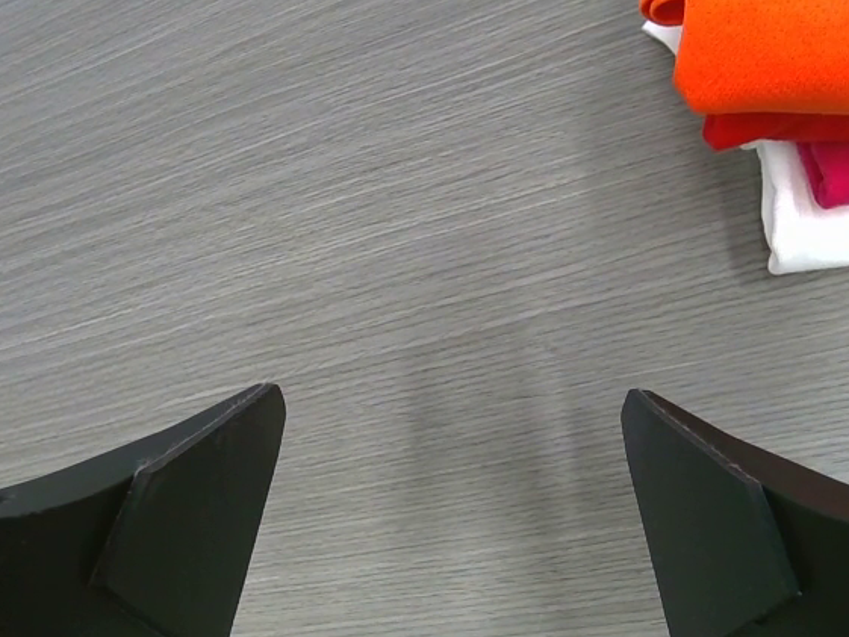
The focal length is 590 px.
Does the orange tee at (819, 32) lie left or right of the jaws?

right

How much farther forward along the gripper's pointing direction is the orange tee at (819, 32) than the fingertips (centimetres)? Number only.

4.9

